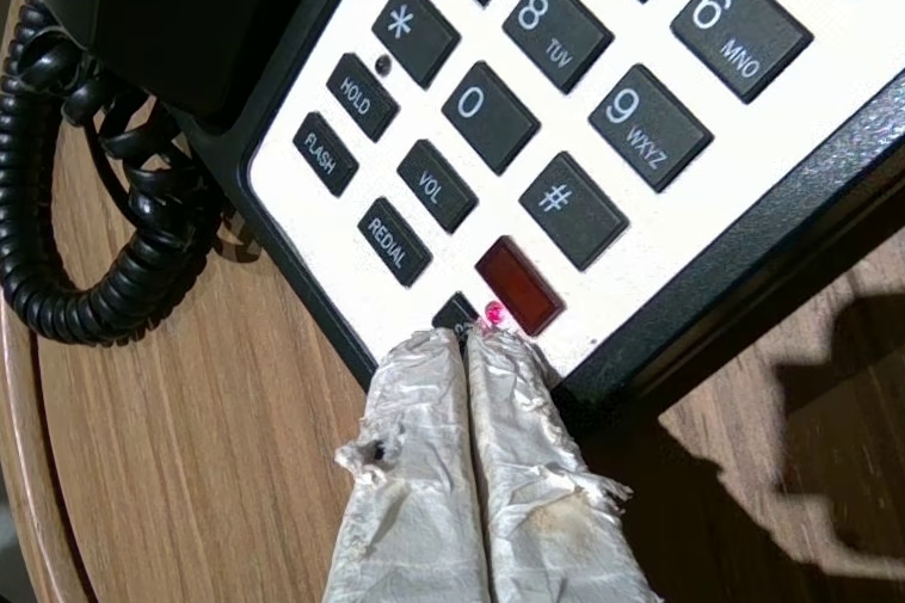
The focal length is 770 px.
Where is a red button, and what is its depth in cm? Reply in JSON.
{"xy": [527, 297], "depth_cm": 11.8}
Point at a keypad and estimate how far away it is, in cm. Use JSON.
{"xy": [553, 29], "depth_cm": 10.9}
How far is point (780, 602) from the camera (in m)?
0.13
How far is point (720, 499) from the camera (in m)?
0.14
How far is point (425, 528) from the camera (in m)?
0.08
